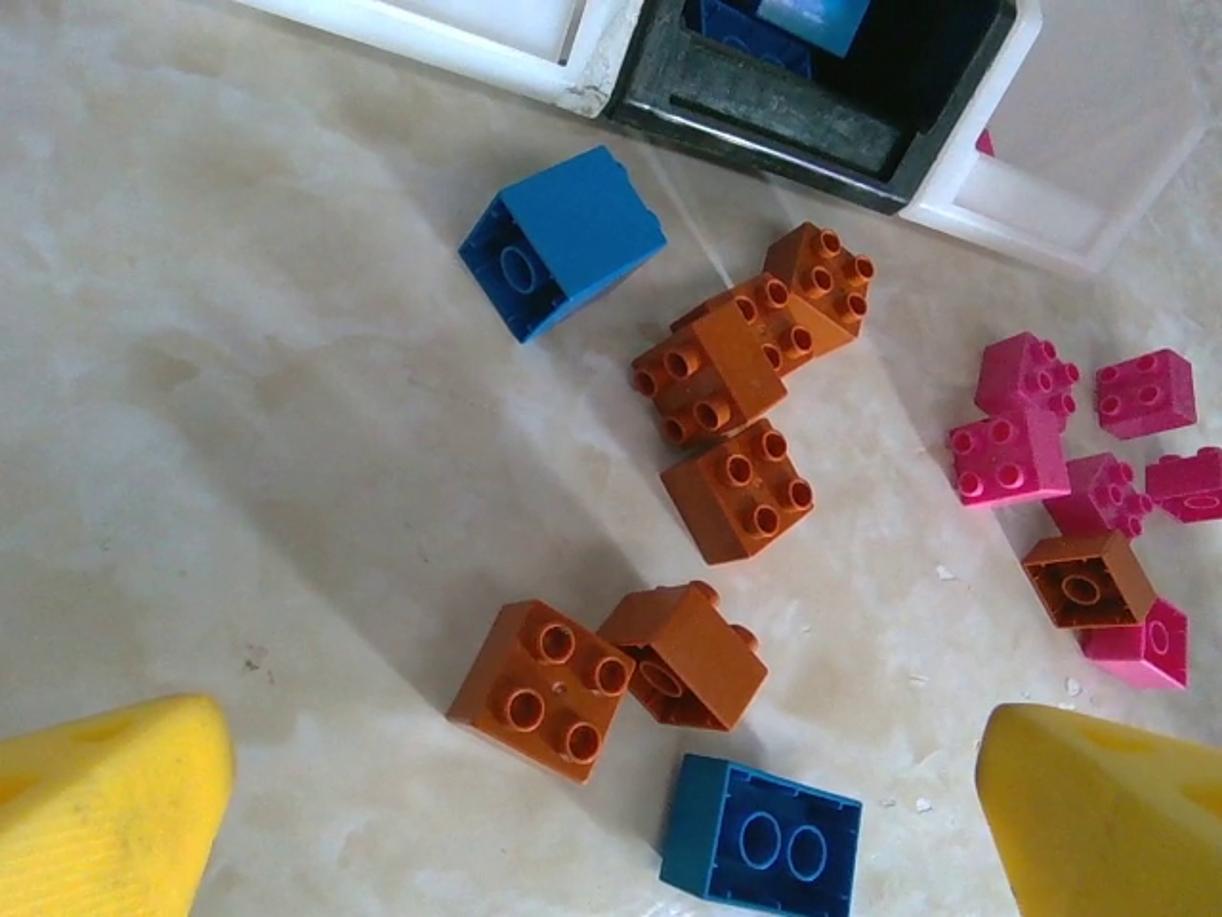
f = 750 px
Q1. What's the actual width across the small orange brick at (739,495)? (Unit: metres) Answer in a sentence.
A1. The width of the small orange brick at (739,495) is 0.036m.

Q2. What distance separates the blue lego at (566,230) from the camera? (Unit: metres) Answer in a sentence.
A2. From the lens, the blue lego at (566,230) is about 0.188m away.

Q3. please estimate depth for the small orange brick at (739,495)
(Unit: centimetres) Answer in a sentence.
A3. The estimated depth of the small orange brick at (739,495) from the camera is 21.2cm.

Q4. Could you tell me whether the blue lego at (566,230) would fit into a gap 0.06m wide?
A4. Yes.

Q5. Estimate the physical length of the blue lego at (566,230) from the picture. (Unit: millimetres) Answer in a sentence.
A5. In real life, the blue lego at (566,230) is about 48mm long.

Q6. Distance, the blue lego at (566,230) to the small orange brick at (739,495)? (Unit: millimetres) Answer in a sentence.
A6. Going straight from the blue lego at (566,230) to the small orange brick at (739,495) covers 86mm.

